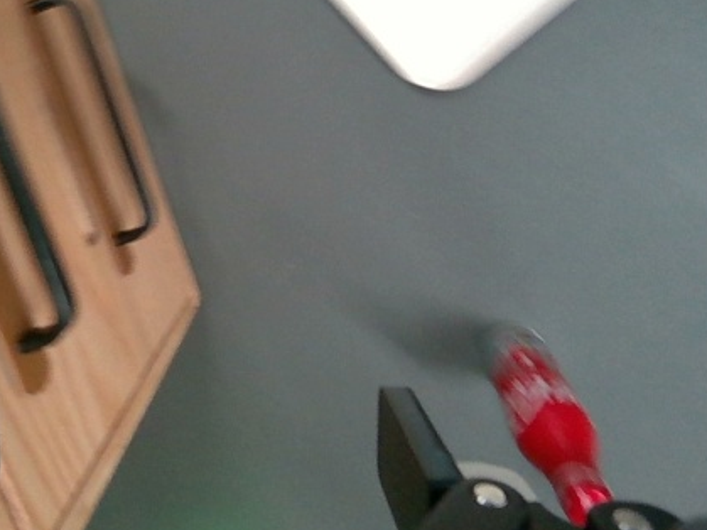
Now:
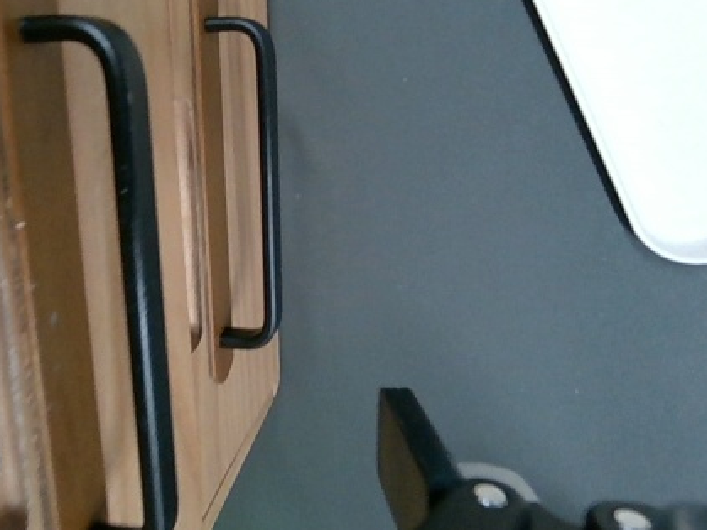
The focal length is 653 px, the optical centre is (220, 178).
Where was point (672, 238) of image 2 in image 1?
[438, 76]
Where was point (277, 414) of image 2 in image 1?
[206, 323]
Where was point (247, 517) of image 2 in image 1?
[212, 421]
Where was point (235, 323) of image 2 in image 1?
[125, 228]
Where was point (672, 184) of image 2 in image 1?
[423, 36]
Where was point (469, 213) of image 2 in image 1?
[293, 106]
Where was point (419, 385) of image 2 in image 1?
[304, 256]
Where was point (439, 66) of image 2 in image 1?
[234, 1]
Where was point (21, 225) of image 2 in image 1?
out of view
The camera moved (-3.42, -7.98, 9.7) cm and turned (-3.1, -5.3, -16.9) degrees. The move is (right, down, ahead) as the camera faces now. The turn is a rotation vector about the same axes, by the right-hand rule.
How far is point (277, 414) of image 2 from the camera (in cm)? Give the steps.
Same point in image 1: (206, 323)
Lens distortion: small
With the camera's turn undone = (206, 323) rotated by (3.1, 5.3, 16.9) degrees = (229, 285)
Parallax in y = 285 - 414 = -129 px
Pixels from centre = 285 - 178 = 107 px
Depth = (focal length * move down - pixels from centre * move ahead) / parallax = (653 * (-7.98) - 107 * 9.7) / (-129) = (-5210.94 - 1037.9) / (-129) = -6248.84 / (-129) = 48.4 cm
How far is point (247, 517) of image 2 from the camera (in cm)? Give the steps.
Same point in image 1: (212, 421)
Lens distortion: small
With the camera's turn undone = (212, 421) rotated by (3.1, 5.3, 16.9) degrees = (207, 378)
Parallax in y = 378 - 517 = -139 px
Pixels from centre = 378 - 178 = 200 px
Depth = (focal length * move down - pixels from centre * move ahead) / parallax = (653 * (-7.98) - 200 * 9.7) / (-139) = (-5210.94 - 1940) / (-139) = -7150.94 / (-139) = 51.4 cm
